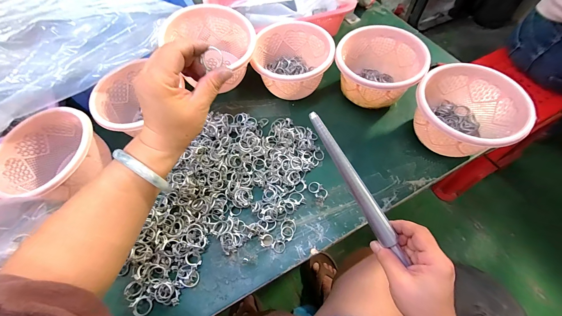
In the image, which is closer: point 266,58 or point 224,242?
point 224,242

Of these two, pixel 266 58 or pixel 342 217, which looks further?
pixel 266 58

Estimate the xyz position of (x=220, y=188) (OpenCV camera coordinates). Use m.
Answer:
(-0.099, 0.050, 0.398)

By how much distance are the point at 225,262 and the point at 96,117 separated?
0.986 ft

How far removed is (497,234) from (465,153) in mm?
1013

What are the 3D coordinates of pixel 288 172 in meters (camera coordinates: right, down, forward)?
(0.012, 0.023, 0.397)

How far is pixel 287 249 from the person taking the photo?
353 mm

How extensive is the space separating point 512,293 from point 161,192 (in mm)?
1315

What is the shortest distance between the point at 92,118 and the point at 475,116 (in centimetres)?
62.2

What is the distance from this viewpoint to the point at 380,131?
442 mm

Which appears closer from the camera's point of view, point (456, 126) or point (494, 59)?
point (456, 126)

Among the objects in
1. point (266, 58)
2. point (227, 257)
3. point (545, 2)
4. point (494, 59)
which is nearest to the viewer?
point (227, 257)

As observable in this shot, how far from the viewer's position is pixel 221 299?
0.332 meters

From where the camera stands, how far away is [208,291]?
336 millimetres

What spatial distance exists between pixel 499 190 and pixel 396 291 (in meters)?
1.166

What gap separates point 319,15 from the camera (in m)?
0.511

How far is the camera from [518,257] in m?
0.991

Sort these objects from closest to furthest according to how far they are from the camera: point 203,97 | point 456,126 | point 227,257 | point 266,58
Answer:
point 203,97 < point 227,257 < point 456,126 < point 266,58

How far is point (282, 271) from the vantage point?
34.3cm

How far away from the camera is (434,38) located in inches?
64.28

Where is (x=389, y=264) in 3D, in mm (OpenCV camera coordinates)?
(125, 122, 282)

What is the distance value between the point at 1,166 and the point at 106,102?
0.168m

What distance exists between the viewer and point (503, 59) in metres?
0.831
